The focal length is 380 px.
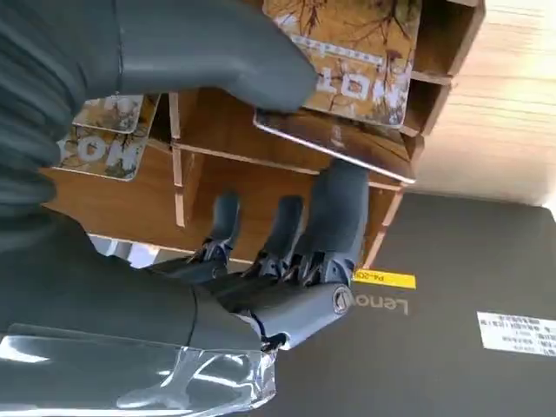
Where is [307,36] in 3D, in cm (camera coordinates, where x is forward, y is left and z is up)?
(13.5, -1.1, 6.2)

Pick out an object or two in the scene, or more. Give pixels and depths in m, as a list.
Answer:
- card [339, 82]: 0.131 m

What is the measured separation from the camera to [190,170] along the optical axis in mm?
195

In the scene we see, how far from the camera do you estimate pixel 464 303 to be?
0.961 ft

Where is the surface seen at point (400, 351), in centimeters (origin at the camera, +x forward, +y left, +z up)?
(26.8, -9.1, -10.5)

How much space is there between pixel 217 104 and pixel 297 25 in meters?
0.06

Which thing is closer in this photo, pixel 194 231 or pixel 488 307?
pixel 194 231

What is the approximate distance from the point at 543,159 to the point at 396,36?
10.21 inches

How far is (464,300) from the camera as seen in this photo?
0.30 metres

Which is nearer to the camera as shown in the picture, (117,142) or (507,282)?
(117,142)

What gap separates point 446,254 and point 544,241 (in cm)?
10.4

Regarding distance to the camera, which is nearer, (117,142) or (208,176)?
(117,142)

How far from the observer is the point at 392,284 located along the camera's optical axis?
12.14 inches

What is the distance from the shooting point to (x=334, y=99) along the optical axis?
5.11 inches

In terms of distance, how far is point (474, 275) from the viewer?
31.1cm

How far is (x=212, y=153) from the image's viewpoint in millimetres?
166

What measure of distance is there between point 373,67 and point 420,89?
0.03 metres

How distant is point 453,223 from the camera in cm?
35.4
